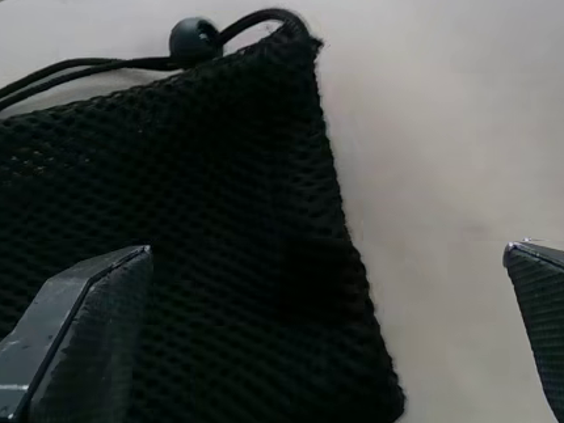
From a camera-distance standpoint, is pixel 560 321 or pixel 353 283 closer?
pixel 560 321

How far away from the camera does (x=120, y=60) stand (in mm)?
159

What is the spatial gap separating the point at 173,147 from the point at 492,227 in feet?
0.296

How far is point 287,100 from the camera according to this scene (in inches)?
5.52

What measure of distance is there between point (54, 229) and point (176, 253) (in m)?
0.034

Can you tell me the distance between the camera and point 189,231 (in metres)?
0.137

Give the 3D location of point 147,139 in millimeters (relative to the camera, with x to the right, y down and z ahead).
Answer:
(-36, -19, 140)

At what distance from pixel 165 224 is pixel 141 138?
0.024 m

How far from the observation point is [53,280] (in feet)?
0.253

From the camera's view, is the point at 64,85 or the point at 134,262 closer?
the point at 134,262

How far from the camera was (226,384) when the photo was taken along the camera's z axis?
116mm

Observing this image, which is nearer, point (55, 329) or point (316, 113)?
point (55, 329)

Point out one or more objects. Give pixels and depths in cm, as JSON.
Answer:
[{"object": "black drawstring pouch", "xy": [221, 286], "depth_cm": 13.1}]

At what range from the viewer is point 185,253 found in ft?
0.444

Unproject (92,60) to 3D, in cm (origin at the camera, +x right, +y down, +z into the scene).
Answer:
(-5.8, -4.6, 15.9)

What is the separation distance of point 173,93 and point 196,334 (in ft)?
0.210

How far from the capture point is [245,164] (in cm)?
13.9

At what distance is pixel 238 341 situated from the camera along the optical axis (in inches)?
4.82
